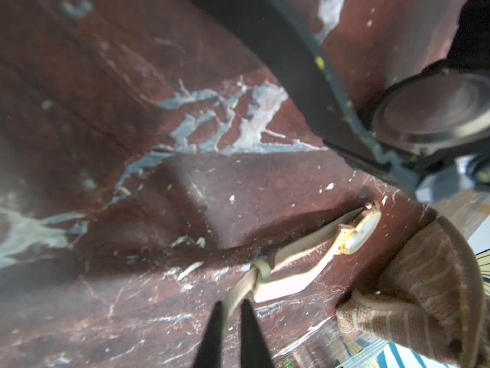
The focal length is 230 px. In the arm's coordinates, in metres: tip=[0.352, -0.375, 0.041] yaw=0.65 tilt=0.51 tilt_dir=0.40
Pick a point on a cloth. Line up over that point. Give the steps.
Cloth: at (432, 311)
Where the gripper would land: (214, 273)
Gap right in the picture ≈ 0.154 m
Gap up in the picture ≈ -0.082 m
Picture right, in the arm's axes = (cos(yaw), sin(yaw)) = (cos(0.65), sin(0.65)) = (0.796, 0.605)
Picture up, in the arm's axes = (-sin(yaw), cos(yaw)) = (-0.605, 0.796)
Move = gap right × picture right + gap up × picture up = 0.154 × (0.796, 0.605) + (-0.082) × (-0.605, 0.796) = (0.172, 0.028) m
Goal = tip + move = (0.352, -0.375) + (0.172, 0.028) = (0.524, -0.347) m
Length of the move = √(0.172² + 0.028²) = 0.174 m
Lined up to begin with (within 0.02 m)? 0.174 ≥ 0.02, so no
